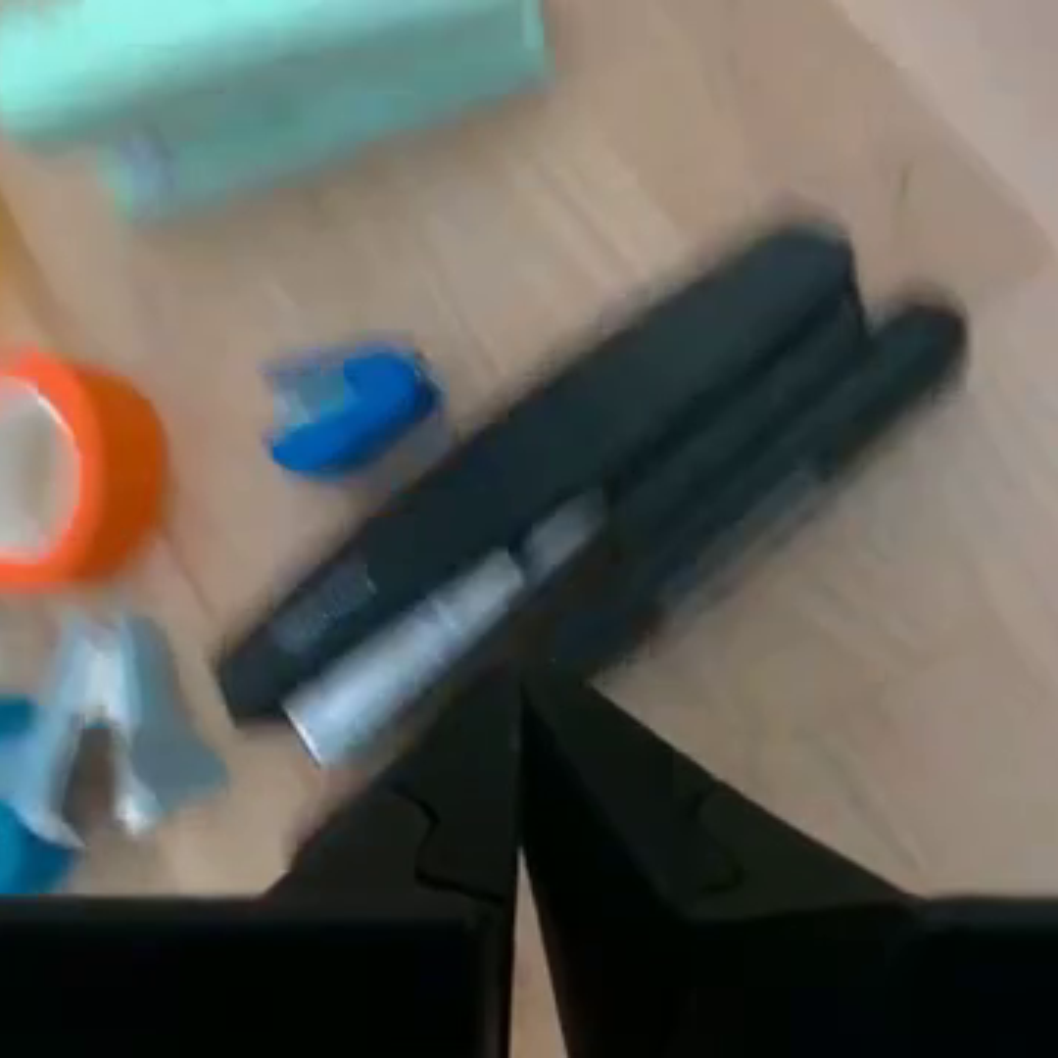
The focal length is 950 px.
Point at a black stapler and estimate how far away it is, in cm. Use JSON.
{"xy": [621, 483], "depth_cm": 16.4}
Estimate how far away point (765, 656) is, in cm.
18.3
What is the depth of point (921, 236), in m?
0.17
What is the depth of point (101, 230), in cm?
25.6
